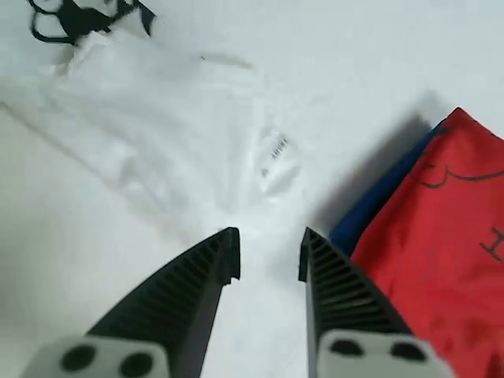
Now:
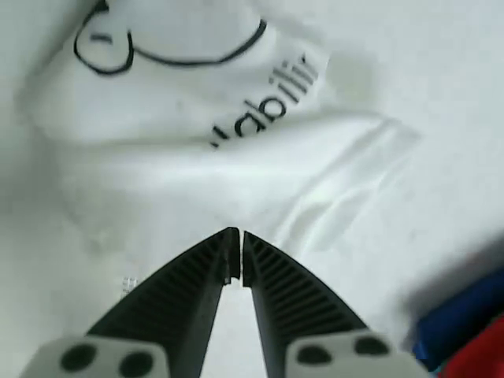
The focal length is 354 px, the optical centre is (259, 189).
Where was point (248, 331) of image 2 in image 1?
hidden
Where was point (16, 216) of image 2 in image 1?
out of view
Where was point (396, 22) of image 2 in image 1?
out of view
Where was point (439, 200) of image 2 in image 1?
[318, 127]
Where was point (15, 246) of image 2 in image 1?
out of view
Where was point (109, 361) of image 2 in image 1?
on the gripper
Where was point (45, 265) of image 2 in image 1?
out of view
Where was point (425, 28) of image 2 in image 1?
out of view
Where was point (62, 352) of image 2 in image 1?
on the gripper
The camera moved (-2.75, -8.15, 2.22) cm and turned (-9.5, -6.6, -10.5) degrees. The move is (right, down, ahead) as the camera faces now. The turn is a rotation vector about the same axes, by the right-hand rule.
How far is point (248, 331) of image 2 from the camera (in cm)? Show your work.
In image 1: hidden, so can't triangulate
Depth ≈ 22.9 cm
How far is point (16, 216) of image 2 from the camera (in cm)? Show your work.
In image 1: out of view, so can't triangulate
Depth ≈ 20.4 cm
